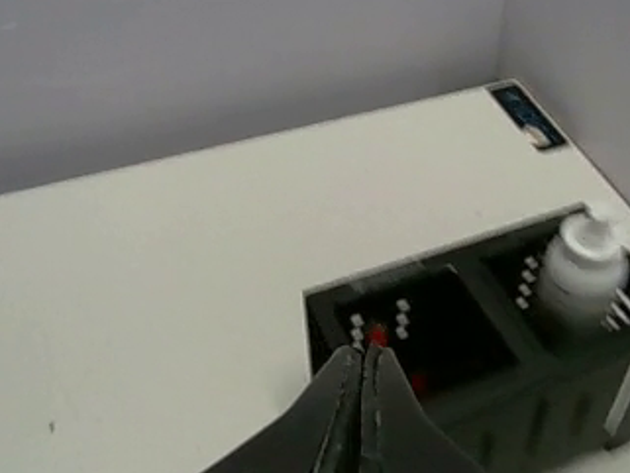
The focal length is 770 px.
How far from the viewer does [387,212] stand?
66.0 cm

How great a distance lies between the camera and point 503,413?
1.263 ft

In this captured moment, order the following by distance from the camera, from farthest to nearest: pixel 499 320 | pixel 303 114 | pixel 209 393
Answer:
1. pixel 303 114
2. pixel 209 393
3. pixel 499 320

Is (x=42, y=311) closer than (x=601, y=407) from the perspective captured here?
No

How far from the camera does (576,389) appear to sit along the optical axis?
15.57 inches

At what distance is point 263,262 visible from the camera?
2.056 feet

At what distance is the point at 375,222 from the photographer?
652 mm

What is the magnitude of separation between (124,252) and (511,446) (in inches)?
14.20

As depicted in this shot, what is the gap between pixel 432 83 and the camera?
0.818 metres

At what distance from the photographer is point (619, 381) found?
0.410 m

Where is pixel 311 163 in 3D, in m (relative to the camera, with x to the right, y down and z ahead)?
(-0.002, -0.065, 0.712)

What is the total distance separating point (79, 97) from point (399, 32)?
30.4 cm

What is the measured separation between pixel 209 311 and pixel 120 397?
0.092 meters

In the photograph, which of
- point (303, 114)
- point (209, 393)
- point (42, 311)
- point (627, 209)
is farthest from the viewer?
point (303, 114)

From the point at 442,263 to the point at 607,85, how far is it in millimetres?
313

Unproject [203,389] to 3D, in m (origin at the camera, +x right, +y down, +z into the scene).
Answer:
(-0.077, 0.107, 0.542)

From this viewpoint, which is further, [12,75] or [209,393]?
[12,75]

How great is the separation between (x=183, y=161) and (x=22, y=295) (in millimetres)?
188

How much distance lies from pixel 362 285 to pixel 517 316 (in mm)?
88

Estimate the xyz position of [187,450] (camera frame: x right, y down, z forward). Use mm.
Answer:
(-83, 141, 509)

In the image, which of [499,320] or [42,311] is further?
[42,311]

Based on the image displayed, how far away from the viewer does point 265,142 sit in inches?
28.97

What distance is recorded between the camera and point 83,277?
2.049 feet
